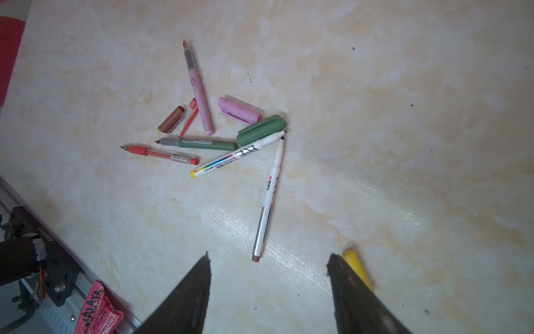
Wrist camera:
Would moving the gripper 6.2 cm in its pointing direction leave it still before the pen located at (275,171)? yep
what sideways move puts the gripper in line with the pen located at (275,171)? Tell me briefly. Looks like 0.9 cm to the right.
